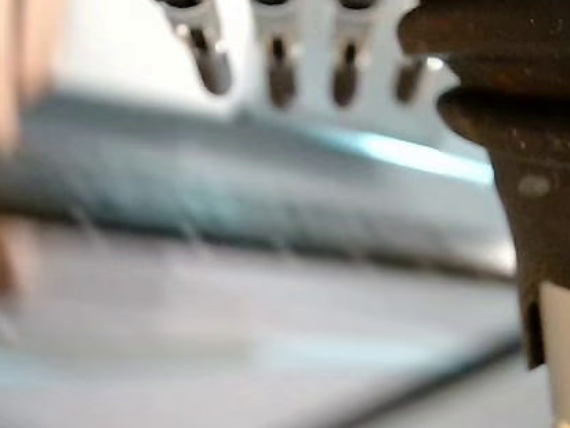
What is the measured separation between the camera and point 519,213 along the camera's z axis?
3.37 inches

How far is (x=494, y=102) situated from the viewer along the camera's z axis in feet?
0.230

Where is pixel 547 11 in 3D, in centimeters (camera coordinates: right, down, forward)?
(3.4, -2.6, 5.1)

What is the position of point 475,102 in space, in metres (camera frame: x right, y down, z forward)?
(0.035, -0.020, 0.075)

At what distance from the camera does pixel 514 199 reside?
0.085m

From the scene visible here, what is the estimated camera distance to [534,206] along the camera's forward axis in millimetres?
77

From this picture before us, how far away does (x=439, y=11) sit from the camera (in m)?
0.066

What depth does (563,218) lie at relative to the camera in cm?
7.3

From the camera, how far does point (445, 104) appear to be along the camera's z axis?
8.6 cm

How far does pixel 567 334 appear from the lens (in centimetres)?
8.7

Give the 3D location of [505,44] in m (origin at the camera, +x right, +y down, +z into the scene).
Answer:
(0.032, -0.024, 0.058)

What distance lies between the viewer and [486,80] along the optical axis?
7.0 cm
